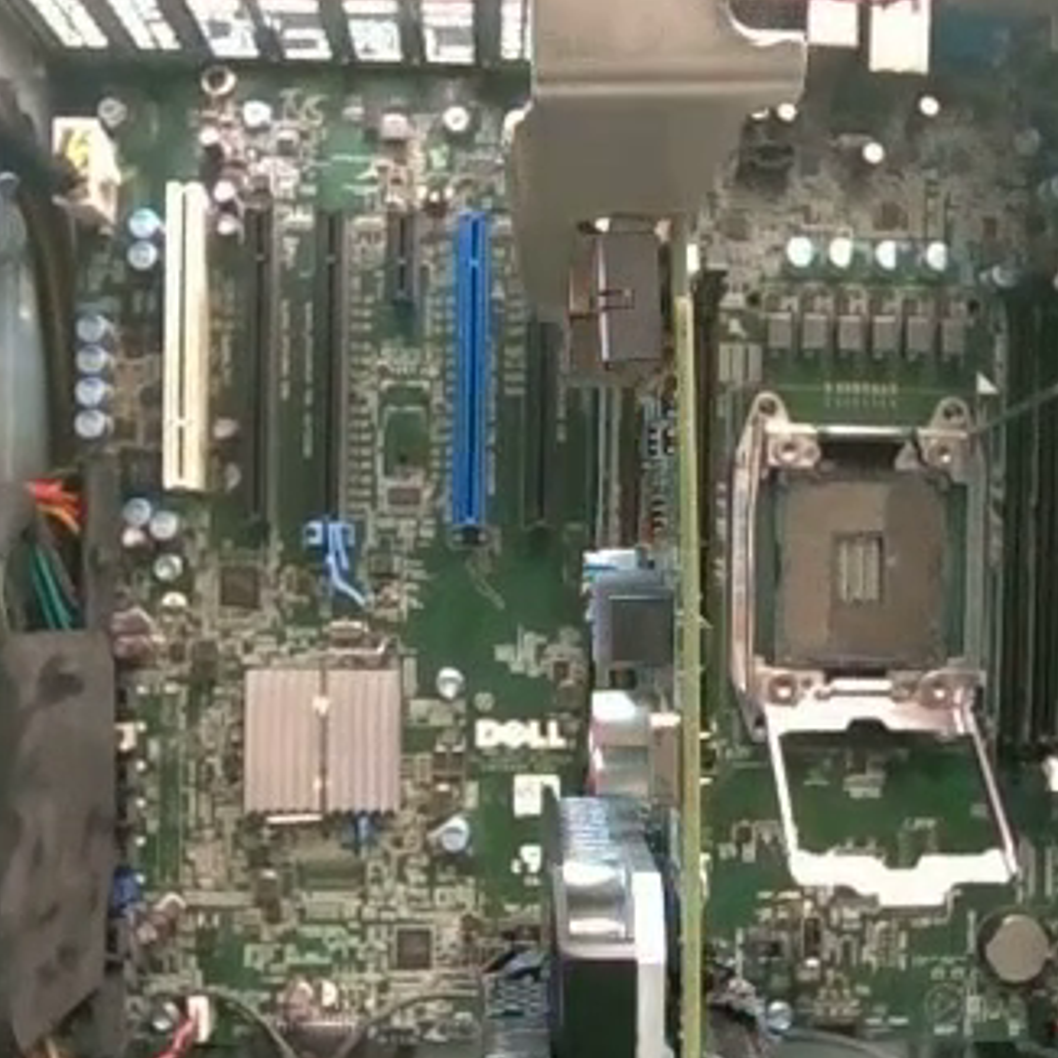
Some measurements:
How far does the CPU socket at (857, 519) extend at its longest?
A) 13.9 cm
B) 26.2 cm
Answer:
A
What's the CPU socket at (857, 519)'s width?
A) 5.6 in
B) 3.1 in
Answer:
B
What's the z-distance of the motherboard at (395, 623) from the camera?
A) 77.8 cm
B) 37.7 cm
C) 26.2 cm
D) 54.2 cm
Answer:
B
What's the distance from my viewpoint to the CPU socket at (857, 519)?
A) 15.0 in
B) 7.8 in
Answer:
A
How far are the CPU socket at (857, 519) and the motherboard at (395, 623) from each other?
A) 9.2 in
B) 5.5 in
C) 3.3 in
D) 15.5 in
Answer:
B
